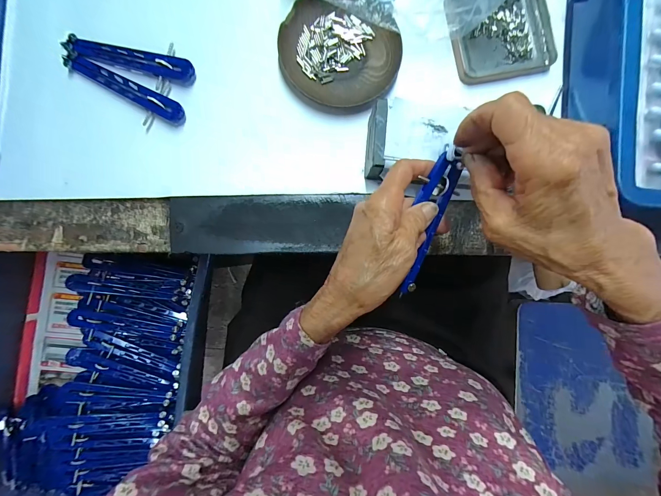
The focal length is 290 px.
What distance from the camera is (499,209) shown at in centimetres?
17.0

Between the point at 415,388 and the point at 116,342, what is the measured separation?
1.206 feet

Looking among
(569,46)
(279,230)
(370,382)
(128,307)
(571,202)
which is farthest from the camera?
(128,307)

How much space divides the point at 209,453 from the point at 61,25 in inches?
16.50

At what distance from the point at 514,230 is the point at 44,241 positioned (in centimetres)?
38.3

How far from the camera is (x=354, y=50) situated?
28.7 cm

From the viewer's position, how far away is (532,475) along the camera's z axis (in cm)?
19.6

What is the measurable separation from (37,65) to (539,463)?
0.531 m

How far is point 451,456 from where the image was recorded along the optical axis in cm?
19.3

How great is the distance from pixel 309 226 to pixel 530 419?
0.984 meters

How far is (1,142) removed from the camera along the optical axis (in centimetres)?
27.3

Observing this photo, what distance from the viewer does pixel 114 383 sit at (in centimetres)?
38.6

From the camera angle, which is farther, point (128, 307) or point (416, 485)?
point (128, 307)

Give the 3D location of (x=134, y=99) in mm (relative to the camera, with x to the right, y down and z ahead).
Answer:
(-180, -136, 268)

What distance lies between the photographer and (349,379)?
0.787ft

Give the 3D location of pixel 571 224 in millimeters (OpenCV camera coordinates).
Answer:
(126, -12, 152)

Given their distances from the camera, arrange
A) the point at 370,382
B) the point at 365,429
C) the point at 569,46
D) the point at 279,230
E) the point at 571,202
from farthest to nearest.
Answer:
the point at 569,46 > the point at 279,230 > the point at 370,382 > the point at 365,429 > the point at 571,202

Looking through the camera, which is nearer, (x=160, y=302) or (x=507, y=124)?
(x=507, y=124)

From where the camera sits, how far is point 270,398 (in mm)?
209

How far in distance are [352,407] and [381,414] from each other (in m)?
0.021

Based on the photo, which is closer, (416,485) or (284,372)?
(416,485)

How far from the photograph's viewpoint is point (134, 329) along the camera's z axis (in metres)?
0.384

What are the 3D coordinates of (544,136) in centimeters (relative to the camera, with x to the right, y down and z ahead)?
(10.4, -5.4, 14.2)
